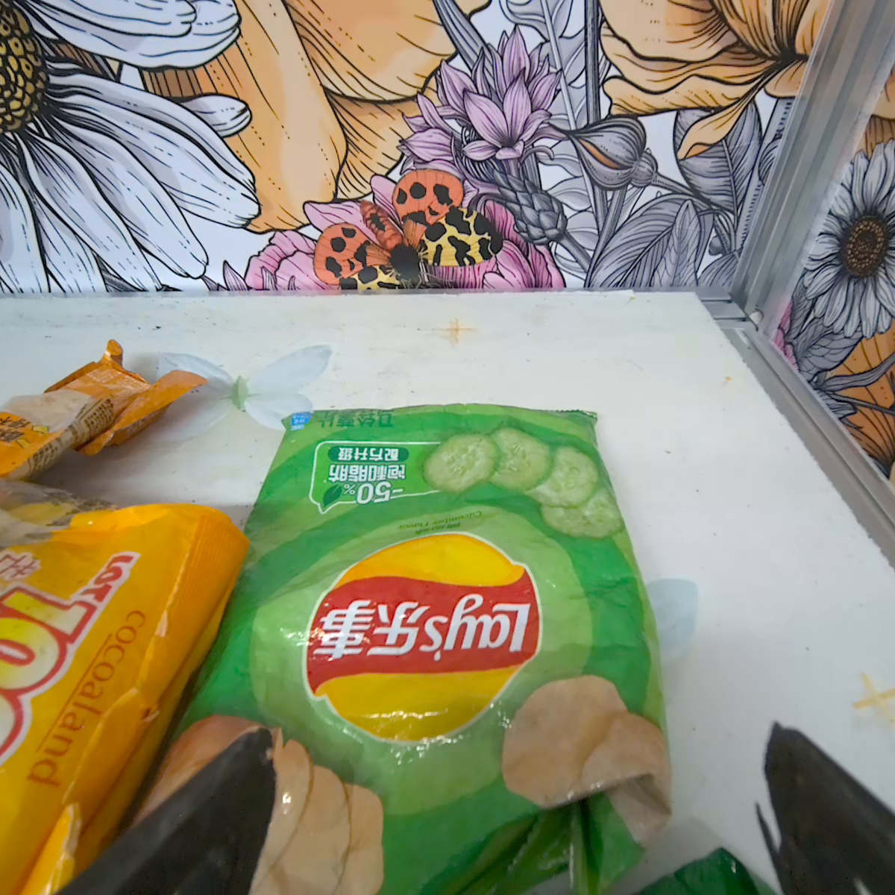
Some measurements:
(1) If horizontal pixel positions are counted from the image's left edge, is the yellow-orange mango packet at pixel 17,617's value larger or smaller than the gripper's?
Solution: smaller
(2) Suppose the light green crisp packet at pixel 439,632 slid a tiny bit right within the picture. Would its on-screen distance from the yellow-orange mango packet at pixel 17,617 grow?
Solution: yes
